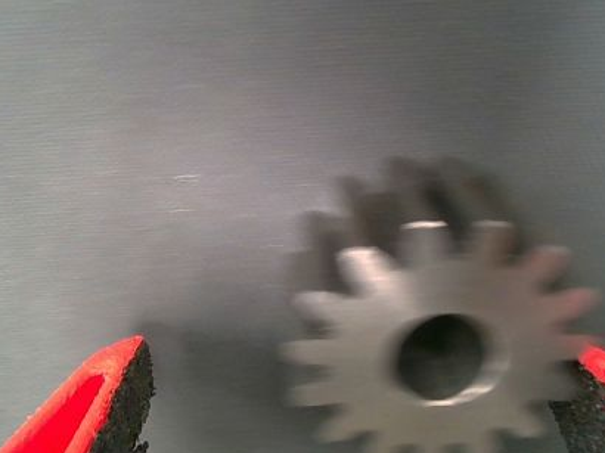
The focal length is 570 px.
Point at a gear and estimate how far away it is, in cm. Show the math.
Location: (436, 335)
Endpoints: (291, 341), (585, 347)
Span in the image = √((585 − 291)² + (347 − 341)²) = 294 px
Actual span ≈ 4.1 cm
Distance from the camera = focal length × actual span / span in the image = 570 × 4.1 / 294 = 7.9 cm
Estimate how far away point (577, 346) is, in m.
0.079
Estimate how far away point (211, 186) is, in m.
0.093
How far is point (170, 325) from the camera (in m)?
0.103
